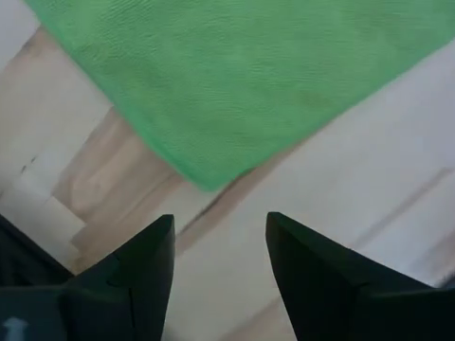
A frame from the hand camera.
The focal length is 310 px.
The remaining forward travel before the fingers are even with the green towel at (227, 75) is 7.8 cm.
